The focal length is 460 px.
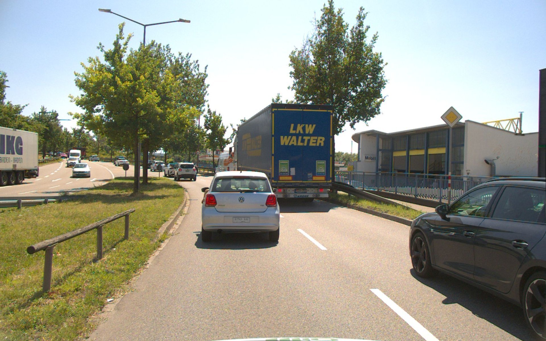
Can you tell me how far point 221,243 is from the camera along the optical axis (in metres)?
9.44

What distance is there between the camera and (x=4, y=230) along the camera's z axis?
409 inches

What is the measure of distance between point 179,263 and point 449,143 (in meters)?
35.6

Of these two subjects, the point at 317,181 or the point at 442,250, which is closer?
the point at 442,250

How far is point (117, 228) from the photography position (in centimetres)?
1070

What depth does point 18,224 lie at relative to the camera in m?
11.4

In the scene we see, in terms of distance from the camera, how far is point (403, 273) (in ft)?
22.9

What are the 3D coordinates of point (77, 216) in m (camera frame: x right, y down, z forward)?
(-5.76, 1.35, 13.21)

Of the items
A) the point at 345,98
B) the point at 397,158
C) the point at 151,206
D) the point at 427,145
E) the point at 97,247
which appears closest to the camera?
the point at 97,247

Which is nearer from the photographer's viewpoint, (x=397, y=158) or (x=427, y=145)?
(x=427, y=145)

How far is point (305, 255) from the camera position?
8310 mm

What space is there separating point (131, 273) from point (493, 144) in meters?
36.8

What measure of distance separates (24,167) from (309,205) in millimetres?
26516

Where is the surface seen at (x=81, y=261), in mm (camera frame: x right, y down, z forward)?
(-2755, 1262, 6468)

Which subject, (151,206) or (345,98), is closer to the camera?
(151,206)

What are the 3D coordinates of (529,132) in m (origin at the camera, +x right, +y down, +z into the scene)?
(20.89, -2.79, 38.08)

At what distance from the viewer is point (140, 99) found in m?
19.8

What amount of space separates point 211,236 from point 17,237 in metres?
4.12

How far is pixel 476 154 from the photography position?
36.8 meters

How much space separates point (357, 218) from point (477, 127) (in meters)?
26.5

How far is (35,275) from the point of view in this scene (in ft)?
19.8

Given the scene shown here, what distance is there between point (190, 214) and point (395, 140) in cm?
3807

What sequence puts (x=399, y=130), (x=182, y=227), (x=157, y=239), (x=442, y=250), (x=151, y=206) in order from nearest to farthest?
(x=442, y=250)
(x=157, y=239)
(x=182, y=227)
(x=151, y=206)
(x=399, y=130)
